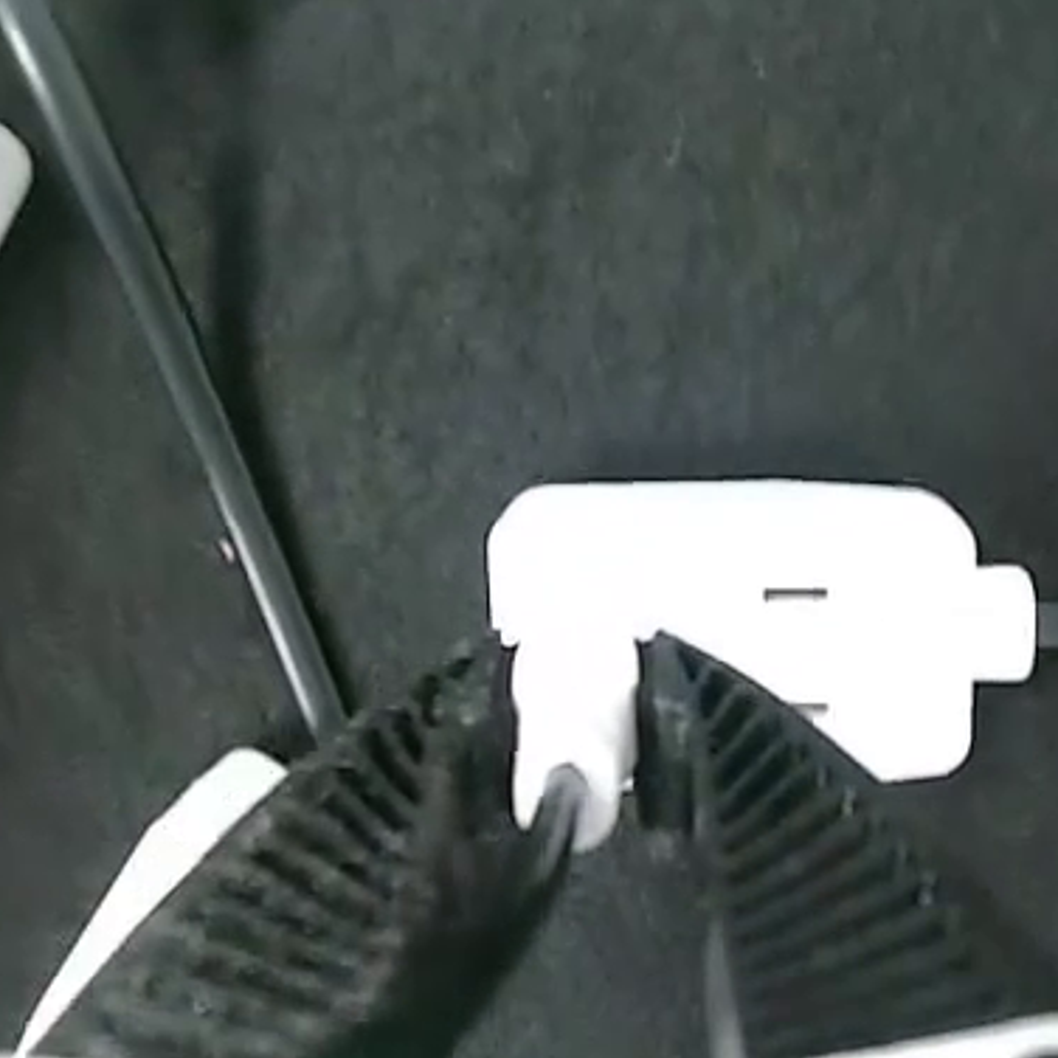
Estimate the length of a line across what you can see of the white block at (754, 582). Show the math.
Actual size ≈ 5.6 cm
Endpoints: (517, 500), (1024, 677)
Apparent size = sqrt((1024 - 517)^2 + (677 - 500)^2) = 537 px
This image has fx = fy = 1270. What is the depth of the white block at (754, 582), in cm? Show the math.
Distance from the camera = focal length * actual size / apparent size = 1270 * 5.6 / 537 = 13.2 cm
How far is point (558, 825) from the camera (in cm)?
11.6
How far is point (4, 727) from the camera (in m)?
0.15
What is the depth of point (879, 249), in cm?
13.3
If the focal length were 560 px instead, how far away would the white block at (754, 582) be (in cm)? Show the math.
Distance from the camera = focal length * actual size / apparent size = 560 * 5.6 / 537 = 5.8 cm
